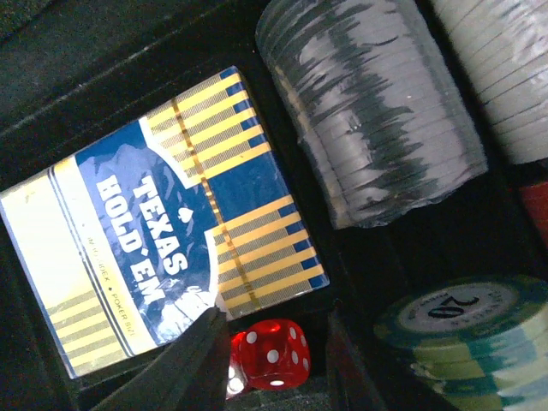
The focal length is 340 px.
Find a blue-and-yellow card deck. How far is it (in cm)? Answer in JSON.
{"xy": [168, 222], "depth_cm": 9.5}
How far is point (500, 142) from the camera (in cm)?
7.6
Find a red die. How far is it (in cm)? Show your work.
Position in the image: (275, 353)
Edges: (275, 319), (275, 389)
Span in pixels = 389 - 319 = 70 px
Real span: about 1.9 cm
Distance from the camera = focal length * real span / span in pixels = 340 * 1.9 / 70 = 9.2 cm
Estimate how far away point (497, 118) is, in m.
0.074
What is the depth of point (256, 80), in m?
0.093
